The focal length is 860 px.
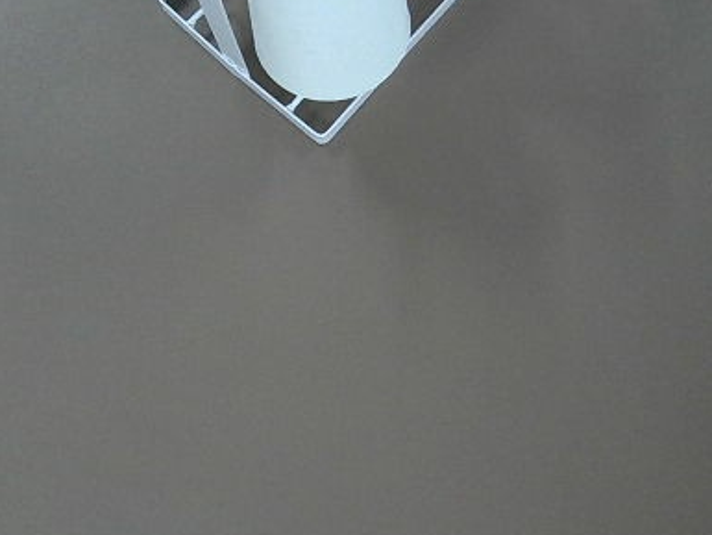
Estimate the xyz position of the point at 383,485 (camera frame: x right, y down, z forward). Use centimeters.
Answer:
(1.4, 11.2, 45.2)

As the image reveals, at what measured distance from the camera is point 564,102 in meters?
0.48

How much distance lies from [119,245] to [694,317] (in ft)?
1.02

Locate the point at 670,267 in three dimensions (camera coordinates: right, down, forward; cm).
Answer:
(16.7, 0.0, 46.6)

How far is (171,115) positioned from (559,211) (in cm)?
22.3

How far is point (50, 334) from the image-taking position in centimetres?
46.5

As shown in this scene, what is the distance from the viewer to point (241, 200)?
47.5cm

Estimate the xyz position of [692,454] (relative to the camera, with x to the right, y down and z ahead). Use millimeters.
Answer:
(170, 94, 451)

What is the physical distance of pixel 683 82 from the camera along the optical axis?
0.48m

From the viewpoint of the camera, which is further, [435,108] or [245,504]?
[435,108]

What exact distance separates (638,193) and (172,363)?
0.27 metres

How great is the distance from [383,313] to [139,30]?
21.7cm

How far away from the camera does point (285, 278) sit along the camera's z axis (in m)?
0.47

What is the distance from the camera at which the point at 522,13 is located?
488 millimetres

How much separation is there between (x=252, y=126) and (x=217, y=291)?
0.312 feet

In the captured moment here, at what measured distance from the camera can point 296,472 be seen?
17.84 inches

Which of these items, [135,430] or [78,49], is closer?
[135,430]

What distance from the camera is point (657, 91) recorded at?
480 millimetres

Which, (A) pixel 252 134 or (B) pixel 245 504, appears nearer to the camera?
(B) pixel 245 504

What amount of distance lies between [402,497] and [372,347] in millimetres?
77

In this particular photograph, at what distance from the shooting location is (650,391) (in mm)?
456
